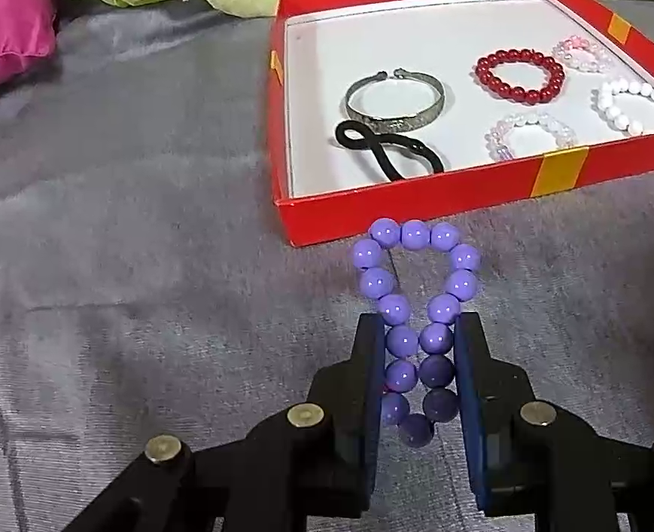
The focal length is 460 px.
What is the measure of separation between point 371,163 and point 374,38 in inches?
6.06

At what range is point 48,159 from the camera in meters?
0.32

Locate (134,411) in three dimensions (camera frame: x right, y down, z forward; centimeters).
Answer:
(-8.4, 6.3, 18.0)

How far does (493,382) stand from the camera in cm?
8.9

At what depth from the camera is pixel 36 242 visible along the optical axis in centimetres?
25.9

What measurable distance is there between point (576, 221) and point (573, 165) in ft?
0.09

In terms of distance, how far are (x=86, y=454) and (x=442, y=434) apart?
5.85 inches

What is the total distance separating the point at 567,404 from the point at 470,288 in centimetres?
6.8

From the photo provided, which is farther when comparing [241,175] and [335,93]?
[335,93]

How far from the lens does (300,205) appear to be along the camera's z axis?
0.660 ft

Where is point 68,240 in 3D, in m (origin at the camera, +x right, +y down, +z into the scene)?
(-0.161, -0.011, 0.253)

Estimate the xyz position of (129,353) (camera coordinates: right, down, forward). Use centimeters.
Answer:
(-9.1, 4.1, 19.6)

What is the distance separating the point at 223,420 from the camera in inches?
6.82

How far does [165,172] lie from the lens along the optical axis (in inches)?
10.90

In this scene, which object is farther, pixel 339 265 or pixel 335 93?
pixel 335 93

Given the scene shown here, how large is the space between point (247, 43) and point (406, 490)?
0.38 metres

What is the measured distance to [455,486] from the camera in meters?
0.14

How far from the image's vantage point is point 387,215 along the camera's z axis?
211 millimetres

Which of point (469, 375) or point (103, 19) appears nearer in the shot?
point (469, 375)

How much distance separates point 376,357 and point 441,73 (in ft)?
0.80

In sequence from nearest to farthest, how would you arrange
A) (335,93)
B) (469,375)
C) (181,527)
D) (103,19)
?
1. (181,527)
2. (469,375)
3. (335,93)
4. (103,19)

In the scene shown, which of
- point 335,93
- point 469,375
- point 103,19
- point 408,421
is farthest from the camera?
point 103,19

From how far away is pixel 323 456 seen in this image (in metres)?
0.08
